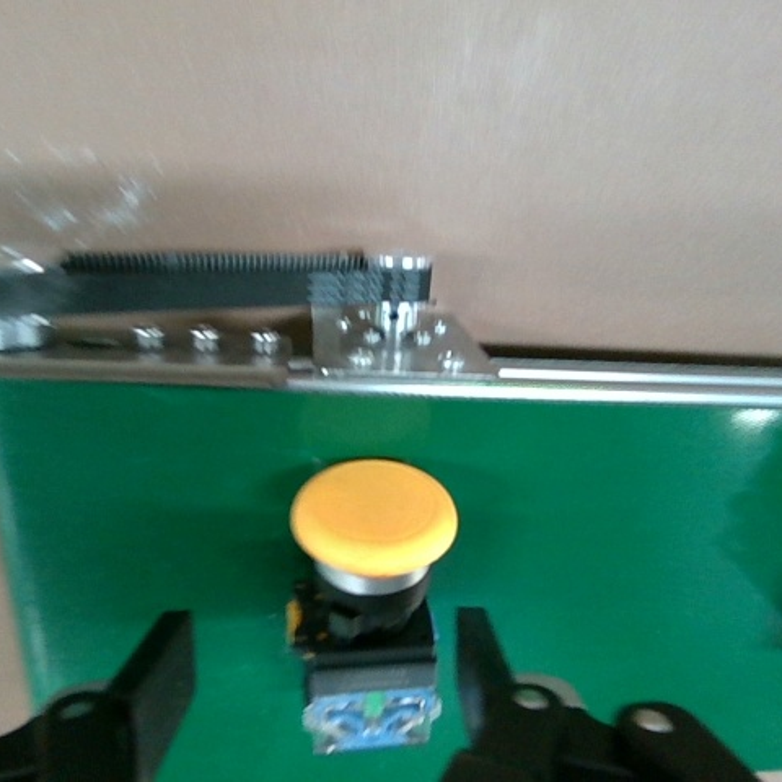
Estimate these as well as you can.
In reality, the yellow button at [369, 517] is 0.041 m wide.
By my estimate, the yellow button at [369, 517] is 0.158 m from the camera.
